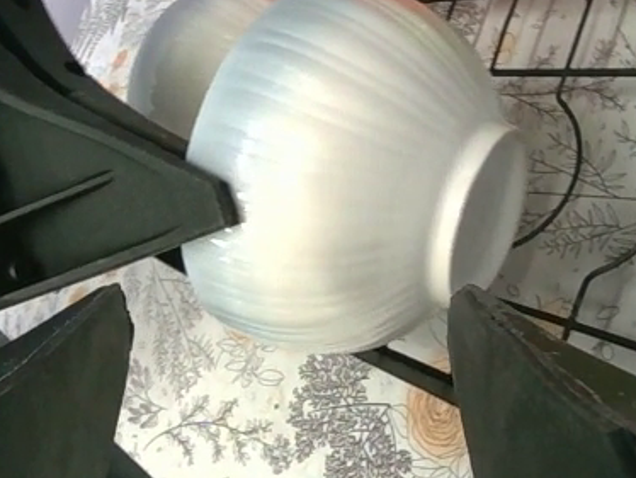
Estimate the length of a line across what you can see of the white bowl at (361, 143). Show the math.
Actual size ≈ 9.5 cm
Edge pixels: (192, 161), (524, 173)
Size in pixels = √((524 − 192)² + (173 − 161)²) = 332 px
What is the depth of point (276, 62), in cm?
18.8
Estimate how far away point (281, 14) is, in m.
0.198
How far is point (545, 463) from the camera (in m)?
0.092
